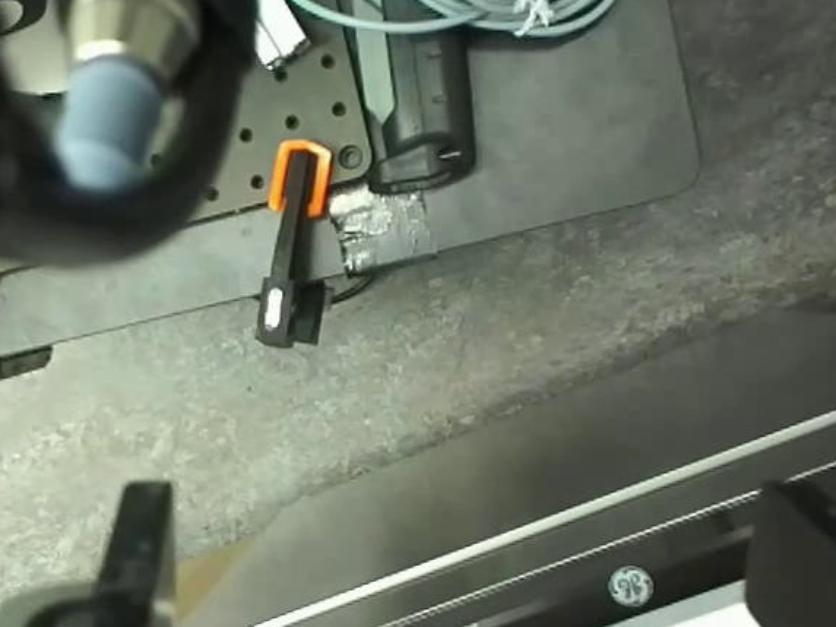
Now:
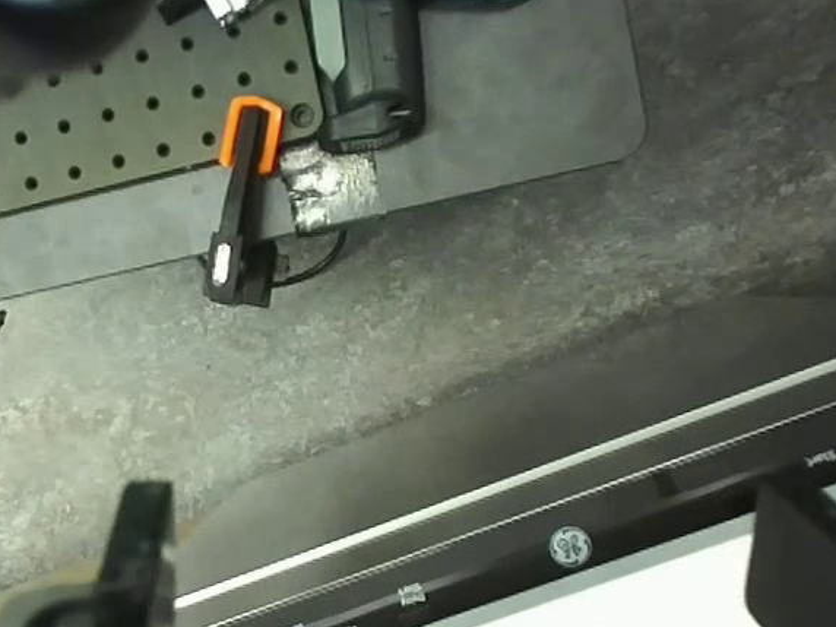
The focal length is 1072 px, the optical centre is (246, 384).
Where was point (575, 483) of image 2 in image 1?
[634, 518]
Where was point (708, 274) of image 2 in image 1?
[753, 287]
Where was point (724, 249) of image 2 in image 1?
[769, 261]
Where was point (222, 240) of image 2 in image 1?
[274, 285]
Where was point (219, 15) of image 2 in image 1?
[267, 60]
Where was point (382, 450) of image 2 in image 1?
[427, 474]
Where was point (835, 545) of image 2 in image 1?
on the gripper
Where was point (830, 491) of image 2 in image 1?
out of view
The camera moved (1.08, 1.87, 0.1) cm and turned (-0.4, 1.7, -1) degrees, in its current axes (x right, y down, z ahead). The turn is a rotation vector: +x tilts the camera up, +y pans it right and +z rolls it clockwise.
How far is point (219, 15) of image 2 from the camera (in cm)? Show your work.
Same point in image 1: (267, 60)
Lens distortion: small
With the camera's turn undone = (267, 60) rotated by (0.4, -1.7, 1) degrees = (241, 52)
Shift in y = 52 - 15 = 37 px
Pixels from centre = 52 - 384 = -332 px
Depth = (focal length * move down - pixels from centre * move ahead) / shift = (1072 * 1.87 - (-332) * 0.1) / 37 = (2004.64 - (-33.2)) / 37 = 2037.84 / 37 = 55.1 cm
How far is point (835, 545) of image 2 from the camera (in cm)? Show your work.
Same point in image 1: it moves with the camera, so can't triangulate
Depth by eye ~ 13.5 cm
